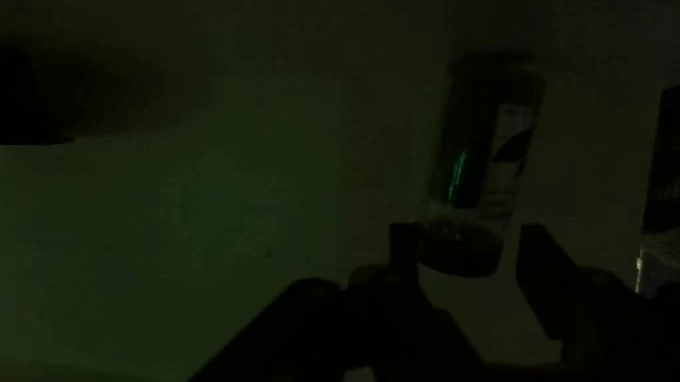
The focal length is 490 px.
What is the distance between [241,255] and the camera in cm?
36.0

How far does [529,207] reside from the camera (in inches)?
12.02

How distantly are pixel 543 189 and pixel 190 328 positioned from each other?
0.274 meters

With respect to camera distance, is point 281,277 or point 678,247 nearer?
point 281,277

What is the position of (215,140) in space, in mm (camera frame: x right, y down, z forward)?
(-87, -35, 356)

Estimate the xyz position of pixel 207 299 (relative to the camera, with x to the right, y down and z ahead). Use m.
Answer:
(-0.099, 0.081, 0.370)

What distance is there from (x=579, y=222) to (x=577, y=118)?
6.5 cm

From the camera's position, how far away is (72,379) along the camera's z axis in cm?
39.5

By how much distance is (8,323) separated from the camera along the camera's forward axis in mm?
421

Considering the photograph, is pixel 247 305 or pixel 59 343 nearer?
pixel 247 305

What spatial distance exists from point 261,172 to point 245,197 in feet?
0.072

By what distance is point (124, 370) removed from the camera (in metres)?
0.395

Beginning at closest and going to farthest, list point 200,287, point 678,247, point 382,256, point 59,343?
point 382,256 → point 200,287 → point 59,343 → point 678,247

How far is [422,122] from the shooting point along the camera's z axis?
318 millimetres

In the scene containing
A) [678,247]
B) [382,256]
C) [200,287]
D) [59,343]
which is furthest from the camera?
[678,247]

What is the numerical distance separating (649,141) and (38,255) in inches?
17.75

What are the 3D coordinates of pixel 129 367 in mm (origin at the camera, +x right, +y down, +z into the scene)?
(-165, 140, 393)

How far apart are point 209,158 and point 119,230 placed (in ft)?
0.310

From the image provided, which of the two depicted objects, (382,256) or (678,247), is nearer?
(382,256)

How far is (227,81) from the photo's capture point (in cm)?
34.9

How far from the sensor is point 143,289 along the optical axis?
1.259 feet

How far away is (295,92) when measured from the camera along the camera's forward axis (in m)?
0.338

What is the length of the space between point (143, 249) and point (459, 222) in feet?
0.884
